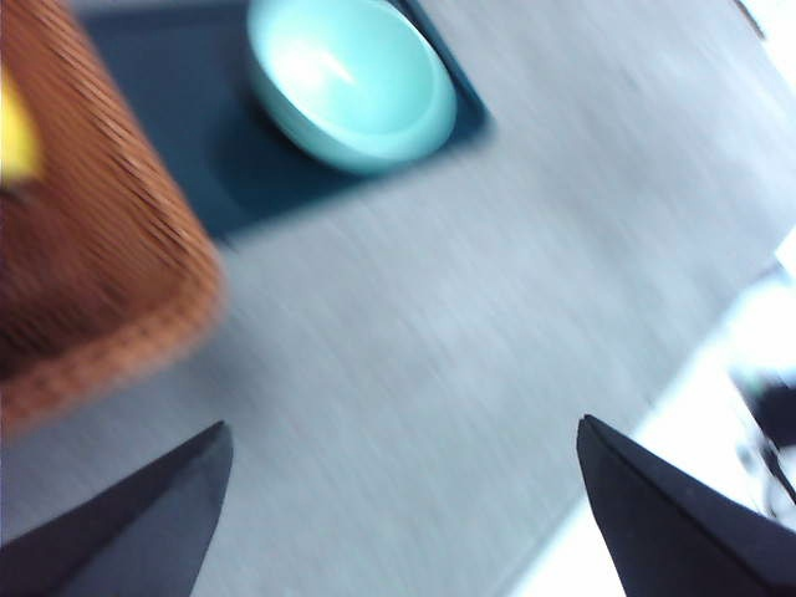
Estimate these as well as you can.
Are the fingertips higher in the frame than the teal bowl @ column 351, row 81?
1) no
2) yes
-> 1) no
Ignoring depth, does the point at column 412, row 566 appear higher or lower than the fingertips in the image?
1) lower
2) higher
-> 1) lower
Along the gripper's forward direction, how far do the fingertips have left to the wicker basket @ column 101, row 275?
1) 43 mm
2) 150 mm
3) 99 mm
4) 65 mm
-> 2) 150 mm
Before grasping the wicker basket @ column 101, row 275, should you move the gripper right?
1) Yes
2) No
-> 2) No
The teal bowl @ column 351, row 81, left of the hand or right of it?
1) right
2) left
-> 2) left
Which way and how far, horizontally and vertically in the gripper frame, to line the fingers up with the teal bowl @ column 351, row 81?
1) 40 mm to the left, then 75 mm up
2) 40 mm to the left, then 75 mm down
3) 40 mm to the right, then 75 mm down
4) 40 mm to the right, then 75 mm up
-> 1) 40 mm to the left, then 75 mm up
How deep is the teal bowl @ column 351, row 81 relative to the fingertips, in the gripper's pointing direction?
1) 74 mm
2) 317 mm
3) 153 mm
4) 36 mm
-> 2) 317 mm
